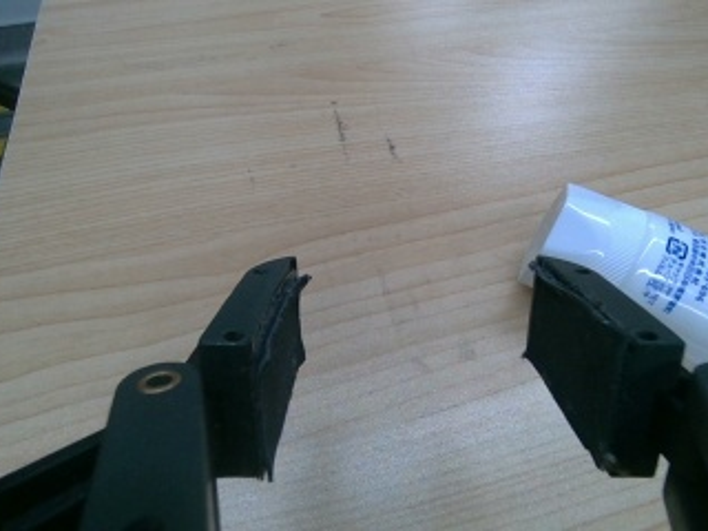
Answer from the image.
- camera-to-pixel (226, 448) distance: 7cm.
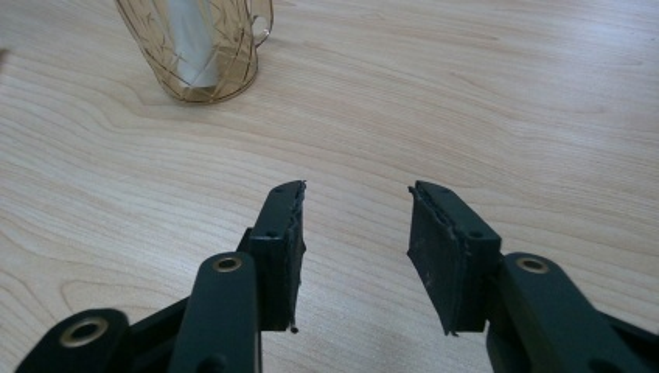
- camera-to-pixel (316, 154) distance: 20cm.
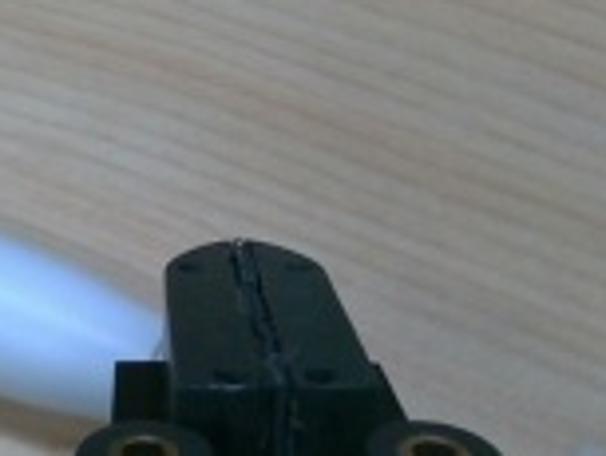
- camera-to-pixel (493, 390) distance: 15cm.
